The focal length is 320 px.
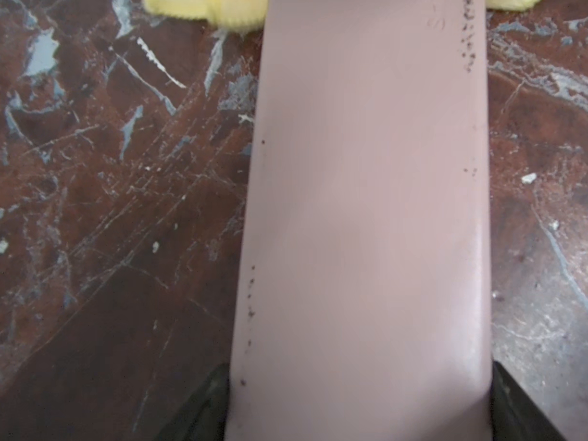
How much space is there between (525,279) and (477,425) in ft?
0.168

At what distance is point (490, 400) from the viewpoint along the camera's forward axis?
3.06 inches

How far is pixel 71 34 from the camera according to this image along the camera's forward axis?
6.31 inches

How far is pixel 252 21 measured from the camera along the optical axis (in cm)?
12.6

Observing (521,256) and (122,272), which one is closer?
(521,256)

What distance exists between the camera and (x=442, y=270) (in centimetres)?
7.7

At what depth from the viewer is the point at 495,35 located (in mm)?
108

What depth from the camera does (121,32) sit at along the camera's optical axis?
154 mm

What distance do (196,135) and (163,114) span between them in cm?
1.8

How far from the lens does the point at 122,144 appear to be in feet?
0.482

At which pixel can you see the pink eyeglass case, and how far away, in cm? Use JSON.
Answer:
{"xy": [368, 210], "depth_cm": 8.5}

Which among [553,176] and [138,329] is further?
[138,329]

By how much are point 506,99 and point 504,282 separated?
0.063 meters

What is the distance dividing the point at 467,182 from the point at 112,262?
13.2 centimetres

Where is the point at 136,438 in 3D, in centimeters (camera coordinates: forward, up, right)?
(13.1, -7.1, -5.3)

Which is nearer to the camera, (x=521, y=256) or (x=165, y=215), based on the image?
(x=521, y=256)

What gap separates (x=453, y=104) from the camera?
83 millimetres

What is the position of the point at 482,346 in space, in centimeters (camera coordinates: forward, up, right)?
(7.3, -2.8, 4.6)
